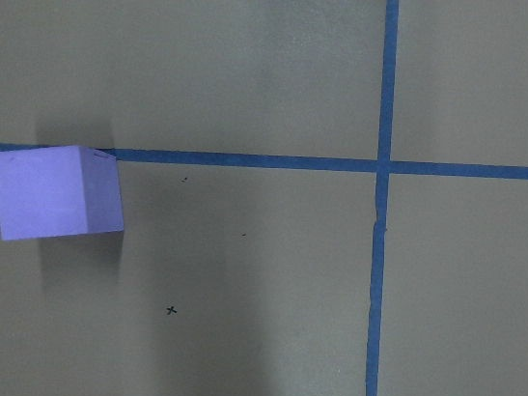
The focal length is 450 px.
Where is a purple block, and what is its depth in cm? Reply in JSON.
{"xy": [61, 191], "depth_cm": 30.1}
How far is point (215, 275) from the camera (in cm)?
36.6
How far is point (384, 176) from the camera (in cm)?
36.4
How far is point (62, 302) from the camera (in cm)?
36.5
